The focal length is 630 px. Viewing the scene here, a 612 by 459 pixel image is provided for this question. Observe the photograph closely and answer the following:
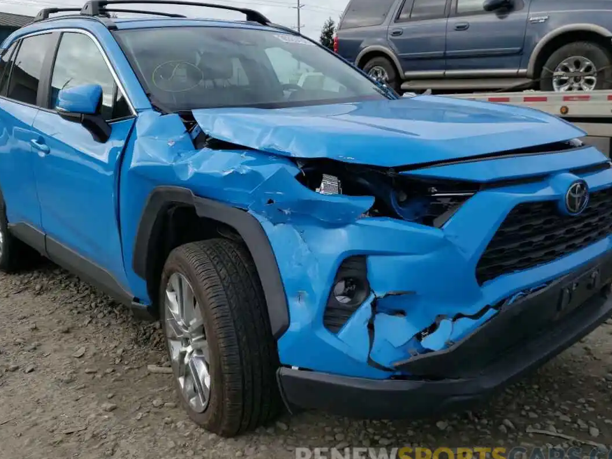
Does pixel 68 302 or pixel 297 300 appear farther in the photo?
pixel 68 302

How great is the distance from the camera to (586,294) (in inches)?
97.4

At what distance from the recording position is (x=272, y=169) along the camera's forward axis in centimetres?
213

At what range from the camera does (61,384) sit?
310 centimetres

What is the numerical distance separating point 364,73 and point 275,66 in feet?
2.48

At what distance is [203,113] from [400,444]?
5.03 feet

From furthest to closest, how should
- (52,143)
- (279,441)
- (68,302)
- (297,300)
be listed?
(68,302) > (52,143) > (279,441) > (297,300)

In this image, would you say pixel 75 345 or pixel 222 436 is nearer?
pixel 222 436

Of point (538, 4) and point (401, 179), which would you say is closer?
point (401, 179)

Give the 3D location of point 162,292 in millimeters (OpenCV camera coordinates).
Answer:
(-625, 274, 2760)

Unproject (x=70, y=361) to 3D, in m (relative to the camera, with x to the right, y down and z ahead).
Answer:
(-1.23, 0.69, 3.35)

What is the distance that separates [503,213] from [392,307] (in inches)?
18.5

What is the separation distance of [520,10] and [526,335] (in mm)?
5233

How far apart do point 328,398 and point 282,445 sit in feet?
1.77

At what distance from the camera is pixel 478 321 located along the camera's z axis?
2.02 metres

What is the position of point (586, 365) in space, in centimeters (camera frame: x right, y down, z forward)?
(137, 66, 312)

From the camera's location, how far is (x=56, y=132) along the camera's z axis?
3391 mm

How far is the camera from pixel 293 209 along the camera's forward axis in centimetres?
207

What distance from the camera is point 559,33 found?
6163 mm

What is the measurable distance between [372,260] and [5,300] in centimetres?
323

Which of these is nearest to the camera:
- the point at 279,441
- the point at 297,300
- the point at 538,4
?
the point at 297,300

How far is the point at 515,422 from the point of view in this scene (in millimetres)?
2646

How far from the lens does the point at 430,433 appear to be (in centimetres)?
259
